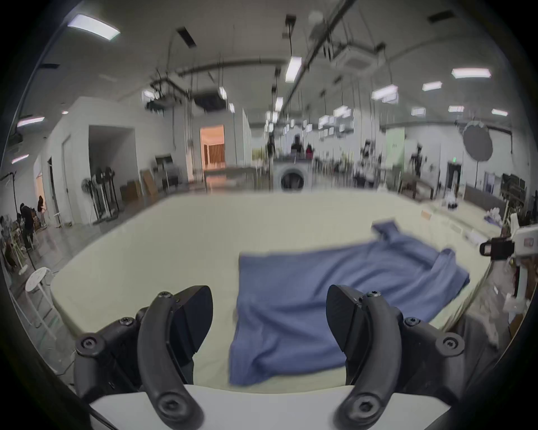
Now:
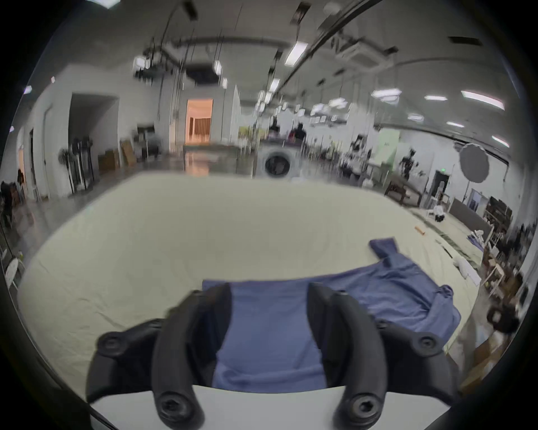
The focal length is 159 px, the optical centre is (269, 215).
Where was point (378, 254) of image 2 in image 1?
[379, 233]
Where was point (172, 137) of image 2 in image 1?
[190, 166]
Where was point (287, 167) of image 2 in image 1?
[301, 183]
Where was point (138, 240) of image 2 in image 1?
[182, 237]
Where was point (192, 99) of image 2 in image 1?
[204, 127]
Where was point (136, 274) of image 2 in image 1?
[184, 256]
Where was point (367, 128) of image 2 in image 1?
[374, 133]
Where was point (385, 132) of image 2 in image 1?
[391, 132]
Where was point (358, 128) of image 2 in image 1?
[365, 134]
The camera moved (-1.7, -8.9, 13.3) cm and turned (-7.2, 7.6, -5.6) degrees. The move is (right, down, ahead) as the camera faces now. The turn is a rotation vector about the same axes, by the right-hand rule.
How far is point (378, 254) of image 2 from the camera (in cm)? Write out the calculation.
Same point in image 1: (379, 233)
Lens distortion: too large to triangulate
Estimated depth: about 43.8 cm
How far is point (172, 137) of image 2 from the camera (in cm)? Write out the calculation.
Same point in image 1: (190, 166)
Lens distortion: too large to triangulate
Estimated depth: about 520.8 cm
